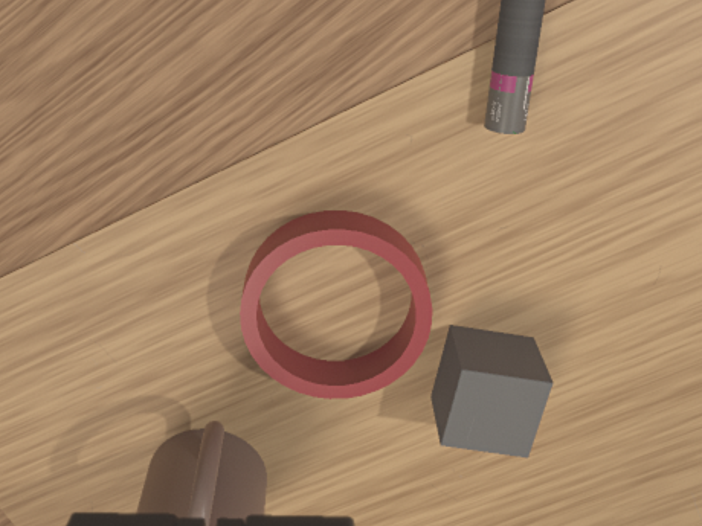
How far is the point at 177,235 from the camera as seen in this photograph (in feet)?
1.430

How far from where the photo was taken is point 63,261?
0.440 metres

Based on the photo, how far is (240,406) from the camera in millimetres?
478

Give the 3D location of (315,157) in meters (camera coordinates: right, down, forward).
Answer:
(-0.017, -0.049, 0.422)

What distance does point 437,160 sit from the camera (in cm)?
42.4

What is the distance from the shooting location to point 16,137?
41.5 centimetres

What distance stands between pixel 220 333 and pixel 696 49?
259 mm

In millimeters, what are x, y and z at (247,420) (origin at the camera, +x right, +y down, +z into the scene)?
(-55, 84, 482)

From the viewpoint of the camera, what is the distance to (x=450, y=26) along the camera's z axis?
1.315 feet

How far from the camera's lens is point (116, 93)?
0.408m

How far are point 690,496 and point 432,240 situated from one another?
218 mm

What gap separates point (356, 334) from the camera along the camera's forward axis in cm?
46.2

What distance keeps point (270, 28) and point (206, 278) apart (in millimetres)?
126

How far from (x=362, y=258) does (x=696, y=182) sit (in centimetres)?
16.1
